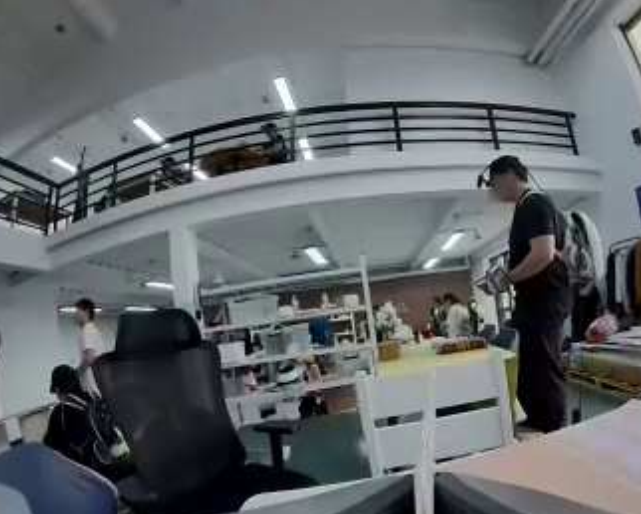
camera to pixel [452, 399] distance pls
Roughly 1.9 ft.
Need depth of pixel [470, 431] from the camera.
Roughly 1.8 ft.
Give an estimate of the distance between pixel [208, 331] and pixel [452, 399].
Roughly 11.3 ft.
distance camera pixel [241, 413]
Roughly 12.8 ft.
From where the camera stands, is pixel [208, 331] or pixel [602, 361] closer?
Pixel [602, 361].
Which object, pixel [596, 387] or pixel [614, 405], has more distance to the camera?
Pixel [596, 387].
